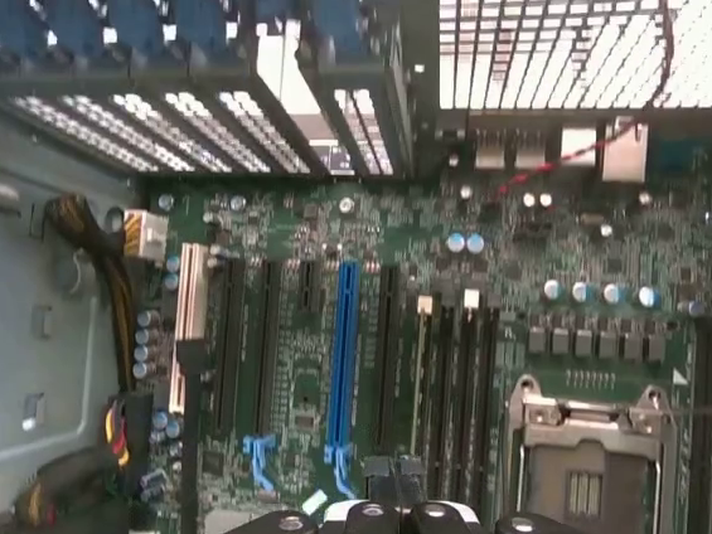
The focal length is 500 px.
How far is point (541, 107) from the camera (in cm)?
20.3
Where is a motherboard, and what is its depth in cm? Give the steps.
Location: (458, 326)
Edge pixels: (136, 352), (696, 360)
Span in the image = √((696 − 136)² + (360 − 352)²) = 560 px
Real span ≈ 27.2 cm
Depth = focal length × real span / span in the image = 500 × 27.2 / 560 = 24.3 cm
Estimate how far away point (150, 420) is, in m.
0.259
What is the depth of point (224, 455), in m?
0.258
